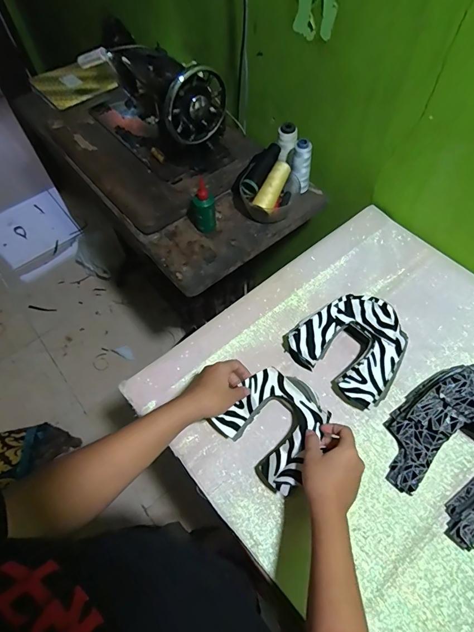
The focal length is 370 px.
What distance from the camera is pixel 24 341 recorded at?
150.2cm

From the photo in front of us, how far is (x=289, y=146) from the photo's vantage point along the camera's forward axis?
2.522 ft

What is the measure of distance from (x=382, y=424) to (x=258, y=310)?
0.271 m

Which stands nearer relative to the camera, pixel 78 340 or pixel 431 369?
pixel 431 369

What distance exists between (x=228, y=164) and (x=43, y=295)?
1.147 meters

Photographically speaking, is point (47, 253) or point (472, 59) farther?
point (47, 253)

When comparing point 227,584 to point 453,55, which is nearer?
point 227,584

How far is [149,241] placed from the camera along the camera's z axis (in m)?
0.770

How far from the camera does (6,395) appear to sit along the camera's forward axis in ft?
4.594

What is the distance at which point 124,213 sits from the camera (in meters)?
0.811

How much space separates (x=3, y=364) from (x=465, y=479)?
1547 millimetres

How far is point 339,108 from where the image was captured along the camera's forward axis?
70.6cm

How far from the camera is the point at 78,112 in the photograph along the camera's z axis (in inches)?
38.91

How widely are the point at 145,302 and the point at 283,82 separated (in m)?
1.019

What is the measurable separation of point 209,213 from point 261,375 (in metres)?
0.345

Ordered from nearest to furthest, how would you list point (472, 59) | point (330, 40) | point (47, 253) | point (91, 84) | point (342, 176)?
point (472, 59), point (330, 40), point (342, 176), point (91, 84), point (47, 253)

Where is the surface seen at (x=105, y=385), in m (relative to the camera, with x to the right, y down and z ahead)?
(-0.502, 0.265, 1.419)

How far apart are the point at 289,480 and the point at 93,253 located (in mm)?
1405

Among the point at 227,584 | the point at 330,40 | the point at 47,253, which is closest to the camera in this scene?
the point at 227,584

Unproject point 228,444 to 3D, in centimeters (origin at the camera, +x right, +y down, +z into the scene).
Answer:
(-1.2, 19.1, 55.3)

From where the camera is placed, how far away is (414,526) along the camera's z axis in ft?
1.597

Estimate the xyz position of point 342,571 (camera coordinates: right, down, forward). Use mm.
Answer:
(100, 243, 353)

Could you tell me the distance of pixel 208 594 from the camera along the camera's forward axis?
284 mm
